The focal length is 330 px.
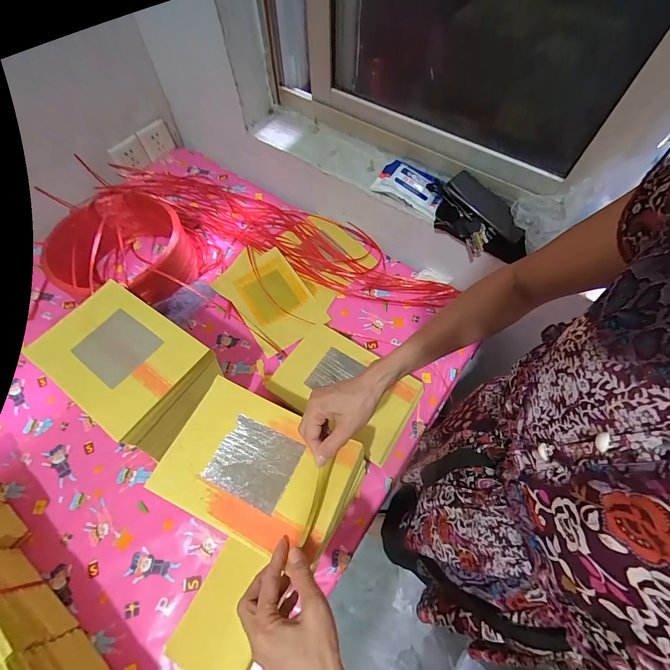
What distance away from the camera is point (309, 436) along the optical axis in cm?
39.8

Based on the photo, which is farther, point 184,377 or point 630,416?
point 184,377

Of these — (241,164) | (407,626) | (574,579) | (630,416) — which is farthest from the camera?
(407,626)

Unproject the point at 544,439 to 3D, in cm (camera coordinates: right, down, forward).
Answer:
(16.9, 8.5, 26.9)

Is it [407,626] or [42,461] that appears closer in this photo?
[42,461]

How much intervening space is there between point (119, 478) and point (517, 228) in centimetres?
82.1

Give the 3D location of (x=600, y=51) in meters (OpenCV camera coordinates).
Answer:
(0.637, -0.681, 0.800)

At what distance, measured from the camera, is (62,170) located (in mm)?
811

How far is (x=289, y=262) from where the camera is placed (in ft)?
2.576

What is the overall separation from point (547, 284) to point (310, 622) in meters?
0.413

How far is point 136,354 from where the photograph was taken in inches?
19.09

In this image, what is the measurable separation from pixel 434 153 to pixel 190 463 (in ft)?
2.275

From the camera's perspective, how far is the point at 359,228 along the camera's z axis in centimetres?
80.5

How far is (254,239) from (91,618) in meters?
0.754

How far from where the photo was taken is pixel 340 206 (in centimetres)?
79.5

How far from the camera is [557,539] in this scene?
0.235m

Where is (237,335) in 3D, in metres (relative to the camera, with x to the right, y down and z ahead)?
(-0.208, 0.001, 0.708)

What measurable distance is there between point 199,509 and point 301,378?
25.5 centimetres

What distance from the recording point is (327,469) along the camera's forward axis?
0.407 metres

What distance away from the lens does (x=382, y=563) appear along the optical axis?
1.162 metres

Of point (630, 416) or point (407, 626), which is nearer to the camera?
point (630, 416)

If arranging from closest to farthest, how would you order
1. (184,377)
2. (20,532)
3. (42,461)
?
(184,377)
(20,532)
(42,461)

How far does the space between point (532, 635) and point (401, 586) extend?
0.941 meters
